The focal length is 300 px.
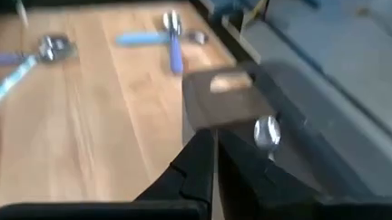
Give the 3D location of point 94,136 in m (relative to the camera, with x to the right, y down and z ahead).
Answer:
(-0.112, 0.030, 0.325)

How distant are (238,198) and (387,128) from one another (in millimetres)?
1976

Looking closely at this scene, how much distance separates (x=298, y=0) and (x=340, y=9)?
16.44 inches

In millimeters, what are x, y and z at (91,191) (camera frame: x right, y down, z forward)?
(-99, 77, 280)

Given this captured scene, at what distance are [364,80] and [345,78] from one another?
0.130 m

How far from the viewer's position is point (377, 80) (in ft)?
6.821

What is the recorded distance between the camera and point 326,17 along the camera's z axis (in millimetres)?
2735

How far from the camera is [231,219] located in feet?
0.274

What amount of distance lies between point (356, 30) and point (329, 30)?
28.2 cm

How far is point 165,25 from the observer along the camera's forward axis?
0.507 m

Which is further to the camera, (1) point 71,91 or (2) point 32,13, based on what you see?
(2) point 32,13

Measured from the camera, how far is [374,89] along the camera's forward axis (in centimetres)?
200.0

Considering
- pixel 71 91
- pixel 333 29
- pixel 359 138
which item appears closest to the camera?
pixel 359 138

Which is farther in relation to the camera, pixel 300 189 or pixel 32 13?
pixel 32 13

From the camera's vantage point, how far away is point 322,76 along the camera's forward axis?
203.3 centimetres

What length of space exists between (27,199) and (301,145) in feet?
0.939

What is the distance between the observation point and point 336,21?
2.712 m

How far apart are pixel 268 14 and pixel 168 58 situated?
241.3 cm

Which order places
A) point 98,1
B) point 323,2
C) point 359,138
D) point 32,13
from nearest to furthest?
point 359,138 → point 32,13 → point 98,1 → point 323,2

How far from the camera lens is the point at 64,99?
357 mm

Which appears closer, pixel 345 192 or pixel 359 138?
pixel 359 138

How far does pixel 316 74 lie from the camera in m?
2.044

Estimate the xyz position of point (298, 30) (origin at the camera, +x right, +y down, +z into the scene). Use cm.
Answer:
(85.9, -66.7, 246.7)
